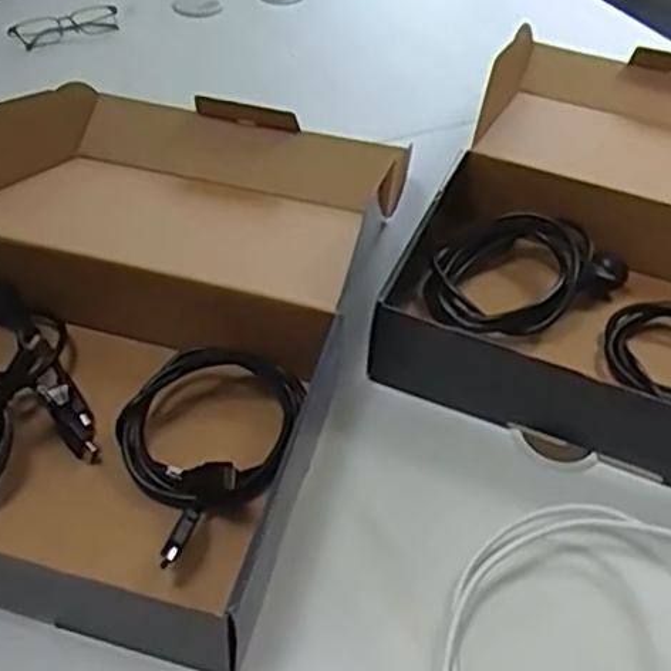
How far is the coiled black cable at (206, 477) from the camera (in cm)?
57.3
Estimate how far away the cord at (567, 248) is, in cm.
71.4
